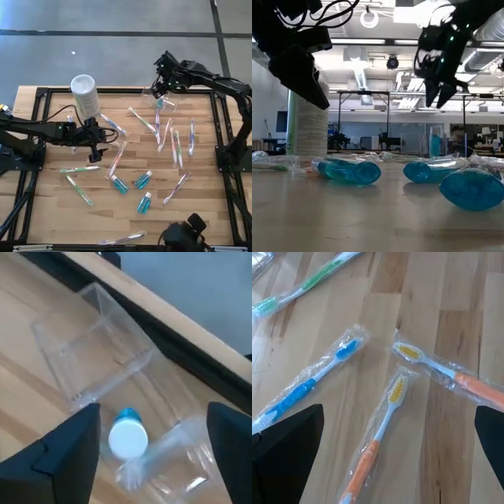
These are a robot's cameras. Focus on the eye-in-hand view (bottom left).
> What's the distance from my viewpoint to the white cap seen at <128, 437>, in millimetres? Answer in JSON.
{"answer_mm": 158}
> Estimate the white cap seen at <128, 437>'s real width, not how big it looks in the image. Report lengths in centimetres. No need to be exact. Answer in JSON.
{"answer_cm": 2}
